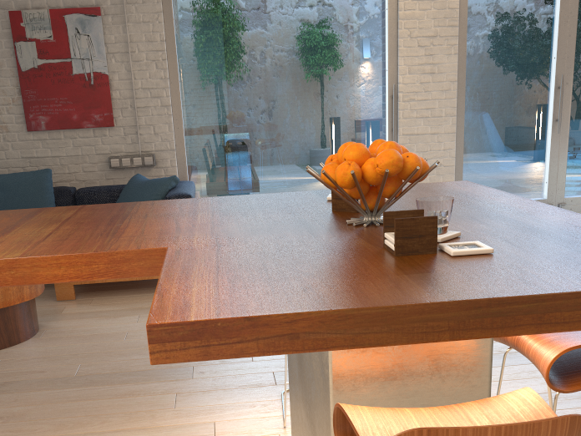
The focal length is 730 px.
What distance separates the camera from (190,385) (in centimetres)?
336

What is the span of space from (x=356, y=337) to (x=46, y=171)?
531cm

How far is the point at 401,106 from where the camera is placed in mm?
6839

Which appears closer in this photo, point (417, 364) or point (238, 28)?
point (417, 364)

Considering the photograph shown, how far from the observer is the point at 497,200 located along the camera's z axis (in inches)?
93.7

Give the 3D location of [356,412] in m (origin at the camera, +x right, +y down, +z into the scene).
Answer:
(0.13, 0.37, 1.36)

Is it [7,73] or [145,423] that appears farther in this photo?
[7,73]

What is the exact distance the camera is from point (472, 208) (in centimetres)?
224

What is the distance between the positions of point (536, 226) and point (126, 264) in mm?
1044

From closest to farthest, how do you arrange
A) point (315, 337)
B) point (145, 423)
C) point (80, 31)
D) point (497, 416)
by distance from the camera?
point (315, 337)
point (497, 416)
point (145, 423)
point (80, 31)

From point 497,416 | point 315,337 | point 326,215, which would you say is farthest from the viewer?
point 326,215

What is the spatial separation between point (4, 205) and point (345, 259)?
500cm

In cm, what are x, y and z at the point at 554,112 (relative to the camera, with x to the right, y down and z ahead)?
(243, -95, 704)

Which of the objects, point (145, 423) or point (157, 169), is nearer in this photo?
point (145, 423)

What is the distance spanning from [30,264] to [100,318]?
2858 mm

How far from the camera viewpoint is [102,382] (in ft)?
11.3

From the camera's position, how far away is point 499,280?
1360mm

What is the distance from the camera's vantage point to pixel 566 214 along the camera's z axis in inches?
80.6

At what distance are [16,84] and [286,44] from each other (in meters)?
2.35

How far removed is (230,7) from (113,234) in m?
4.91

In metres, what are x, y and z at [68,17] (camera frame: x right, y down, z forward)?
(-1.84, -1.63, 6.39)

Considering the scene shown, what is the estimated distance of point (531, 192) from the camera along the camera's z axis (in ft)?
23.6

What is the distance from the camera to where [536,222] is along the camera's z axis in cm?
194
